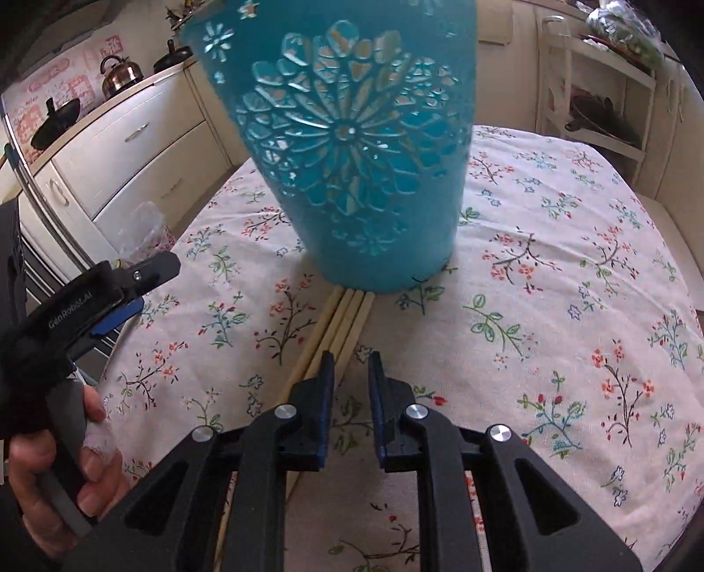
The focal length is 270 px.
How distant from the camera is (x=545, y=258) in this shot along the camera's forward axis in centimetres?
14.6

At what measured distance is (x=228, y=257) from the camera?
0.680 feet

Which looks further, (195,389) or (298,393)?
(195,389)

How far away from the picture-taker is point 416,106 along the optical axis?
6.9 centimetres

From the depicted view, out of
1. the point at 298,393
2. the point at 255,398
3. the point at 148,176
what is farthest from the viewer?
the point at 148,176

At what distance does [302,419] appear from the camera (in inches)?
2.95

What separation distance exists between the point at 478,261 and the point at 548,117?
36.47 inches

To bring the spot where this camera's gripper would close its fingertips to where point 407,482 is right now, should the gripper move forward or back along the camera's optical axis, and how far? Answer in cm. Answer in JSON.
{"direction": "back", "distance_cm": 3.6}

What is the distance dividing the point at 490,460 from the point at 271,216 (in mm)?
234

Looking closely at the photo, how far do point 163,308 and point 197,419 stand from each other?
11.2 cm

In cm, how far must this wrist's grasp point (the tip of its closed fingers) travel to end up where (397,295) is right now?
5.0

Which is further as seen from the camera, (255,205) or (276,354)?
(255,205)

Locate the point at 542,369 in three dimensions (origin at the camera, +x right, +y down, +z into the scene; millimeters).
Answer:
(96, 38, 108)

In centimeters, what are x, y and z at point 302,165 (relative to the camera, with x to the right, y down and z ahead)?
(-1.8, -4.6, 8.8)

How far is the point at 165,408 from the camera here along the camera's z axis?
0.433ft

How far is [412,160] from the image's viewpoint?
8.6 centimetres

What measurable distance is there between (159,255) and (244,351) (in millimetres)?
82

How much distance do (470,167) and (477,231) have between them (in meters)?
0.094

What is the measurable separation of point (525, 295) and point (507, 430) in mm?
98

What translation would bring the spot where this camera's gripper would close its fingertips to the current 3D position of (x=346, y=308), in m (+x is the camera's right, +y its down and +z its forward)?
(-0.005, -0.029, 0.025)

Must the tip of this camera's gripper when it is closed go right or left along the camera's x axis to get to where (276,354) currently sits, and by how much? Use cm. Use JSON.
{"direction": "left", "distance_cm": 4.4}

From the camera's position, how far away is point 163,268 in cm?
13.4

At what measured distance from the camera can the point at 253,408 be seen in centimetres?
12.7

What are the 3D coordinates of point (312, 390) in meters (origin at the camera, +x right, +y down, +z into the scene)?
(-0.014, 0.034, 0.090)

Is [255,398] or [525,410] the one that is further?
[255,398]

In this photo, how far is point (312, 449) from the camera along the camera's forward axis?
0.212ft

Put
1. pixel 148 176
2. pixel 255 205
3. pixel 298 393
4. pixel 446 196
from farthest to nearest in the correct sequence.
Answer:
pixel 148 176
pixel 255 205
pixel 446 196
pixel 298 393
